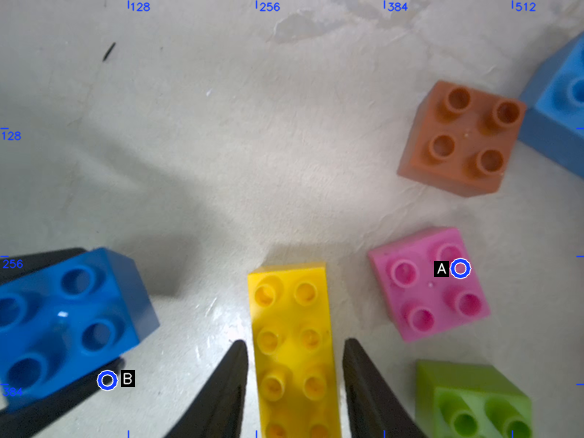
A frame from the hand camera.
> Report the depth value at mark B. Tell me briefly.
Around 3.1 inches.
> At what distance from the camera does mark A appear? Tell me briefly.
Roughly 3.3 inches from the viewpoint.
